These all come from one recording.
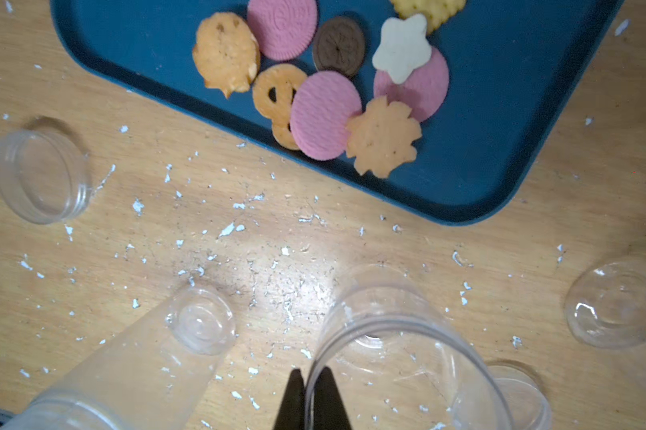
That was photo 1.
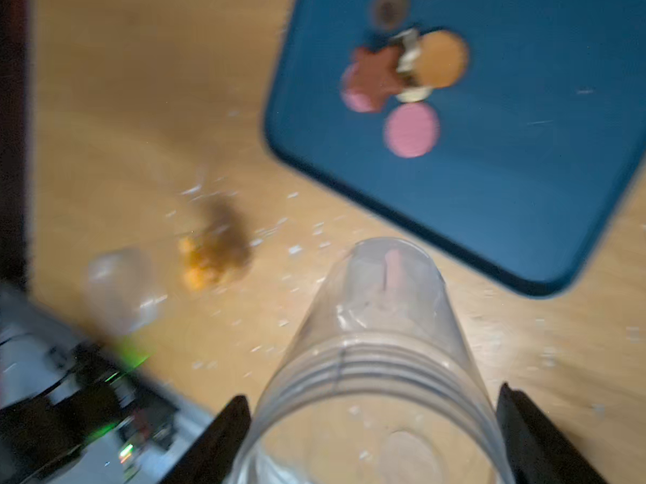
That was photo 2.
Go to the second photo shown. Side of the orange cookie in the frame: right.
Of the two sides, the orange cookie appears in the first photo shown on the left.
